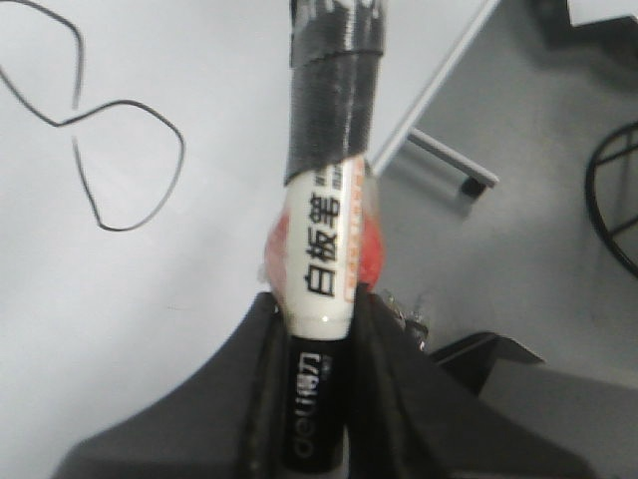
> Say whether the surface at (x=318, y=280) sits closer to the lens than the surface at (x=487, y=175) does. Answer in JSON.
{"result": true}
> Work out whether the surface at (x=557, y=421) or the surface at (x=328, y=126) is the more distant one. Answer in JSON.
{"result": "surface at (x=557, y=421)"}
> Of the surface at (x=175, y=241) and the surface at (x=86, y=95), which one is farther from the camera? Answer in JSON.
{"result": "surface at (x=175, y=241)"}
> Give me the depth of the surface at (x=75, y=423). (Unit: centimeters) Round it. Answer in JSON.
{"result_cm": 29}
